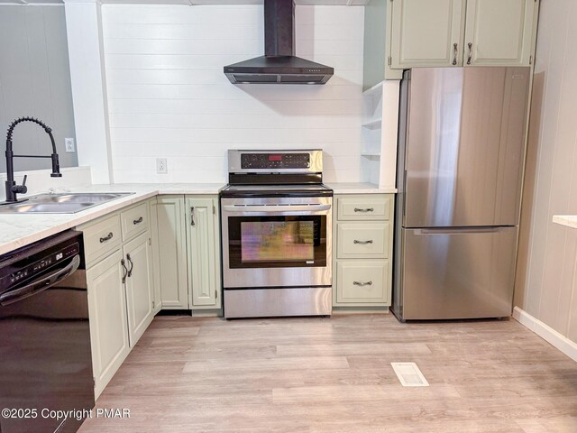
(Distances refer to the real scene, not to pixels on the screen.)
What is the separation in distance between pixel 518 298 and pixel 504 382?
0.93m

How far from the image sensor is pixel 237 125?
10.5 ft

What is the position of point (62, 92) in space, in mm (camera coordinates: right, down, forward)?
(-1721, -945, 3086)

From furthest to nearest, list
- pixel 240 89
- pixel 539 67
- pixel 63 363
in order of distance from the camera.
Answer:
pixel 240 89
pixel 539 67
pixel 63 363

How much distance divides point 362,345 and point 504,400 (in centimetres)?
78

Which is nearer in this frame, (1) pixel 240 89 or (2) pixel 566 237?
(2) pixel 566 237

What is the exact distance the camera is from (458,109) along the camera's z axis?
2.49 metres

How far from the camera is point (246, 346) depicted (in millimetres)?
2426

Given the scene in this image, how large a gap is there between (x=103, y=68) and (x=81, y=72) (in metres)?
0.15

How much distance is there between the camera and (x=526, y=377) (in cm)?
209

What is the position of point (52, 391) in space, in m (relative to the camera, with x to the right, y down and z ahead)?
(-0.84, 0.62, 1.44)

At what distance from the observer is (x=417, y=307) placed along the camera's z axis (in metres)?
2.70

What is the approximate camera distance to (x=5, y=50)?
303 cm

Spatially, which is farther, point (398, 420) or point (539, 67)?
point (539, 67)

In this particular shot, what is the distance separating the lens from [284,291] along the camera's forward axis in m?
2.77

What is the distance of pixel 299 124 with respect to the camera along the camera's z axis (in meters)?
3.22

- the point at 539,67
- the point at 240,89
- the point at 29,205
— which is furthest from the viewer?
the point at 240,89

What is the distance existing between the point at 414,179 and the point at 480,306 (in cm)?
98

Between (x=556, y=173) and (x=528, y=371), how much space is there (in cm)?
115

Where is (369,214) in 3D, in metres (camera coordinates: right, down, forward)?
(0.55, -0.02, 2.76)

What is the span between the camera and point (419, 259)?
8.74 ft

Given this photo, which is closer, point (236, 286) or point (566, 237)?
point (566, 237)

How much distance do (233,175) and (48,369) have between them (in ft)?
6.37
